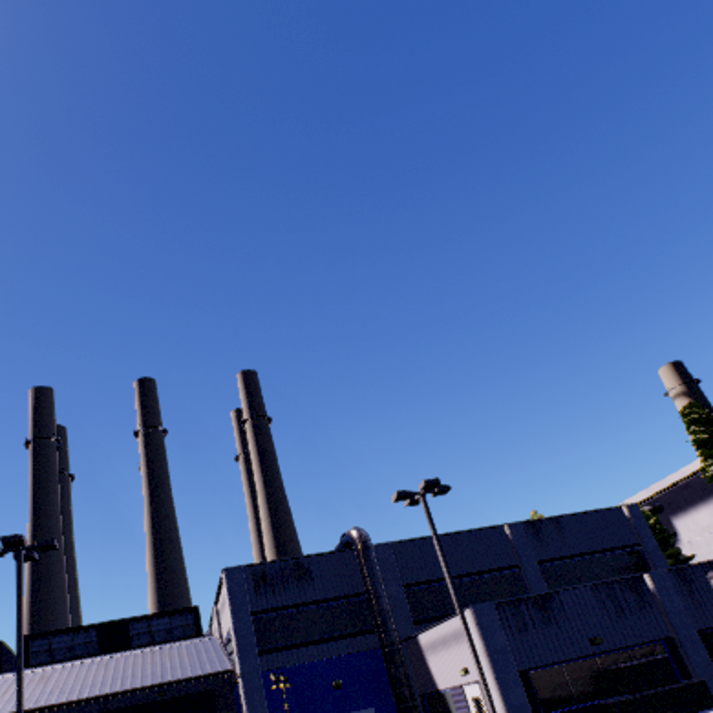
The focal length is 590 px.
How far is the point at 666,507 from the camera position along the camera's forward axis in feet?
192

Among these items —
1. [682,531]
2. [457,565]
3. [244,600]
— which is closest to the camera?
[244,600]

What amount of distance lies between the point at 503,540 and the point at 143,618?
74.0ft

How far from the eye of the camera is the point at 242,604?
26440 millimetres

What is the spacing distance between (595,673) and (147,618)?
2587 centimetres

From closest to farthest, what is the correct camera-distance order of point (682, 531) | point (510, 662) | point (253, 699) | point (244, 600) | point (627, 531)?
point (510, 662) < point (253, 699) < point (244, 600) < point (627, 531) < point (682, 531)

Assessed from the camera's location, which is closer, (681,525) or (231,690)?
(231,690)

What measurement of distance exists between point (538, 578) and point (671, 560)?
26313 mm

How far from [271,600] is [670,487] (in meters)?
45.1

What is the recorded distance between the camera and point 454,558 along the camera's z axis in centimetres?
3120

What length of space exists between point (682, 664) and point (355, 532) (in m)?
14.6

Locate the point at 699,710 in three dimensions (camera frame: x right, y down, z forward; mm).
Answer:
(11839, 12644, 20447)

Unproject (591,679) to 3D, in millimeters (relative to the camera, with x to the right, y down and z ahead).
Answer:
(8580, 12231, 21346)

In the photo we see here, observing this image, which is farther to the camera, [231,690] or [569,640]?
[231,690]

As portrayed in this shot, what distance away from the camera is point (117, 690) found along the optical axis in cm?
2403

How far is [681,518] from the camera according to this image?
57.0 meters

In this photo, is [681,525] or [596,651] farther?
[681,525]

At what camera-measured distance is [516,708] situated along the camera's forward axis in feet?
64.3

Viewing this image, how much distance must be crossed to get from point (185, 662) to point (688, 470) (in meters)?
47.1

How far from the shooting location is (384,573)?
1157 inches

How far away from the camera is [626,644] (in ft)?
73.6

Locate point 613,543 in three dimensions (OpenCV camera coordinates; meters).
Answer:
(14.49, 11.30, 34.45)

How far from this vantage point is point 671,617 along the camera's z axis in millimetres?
23423
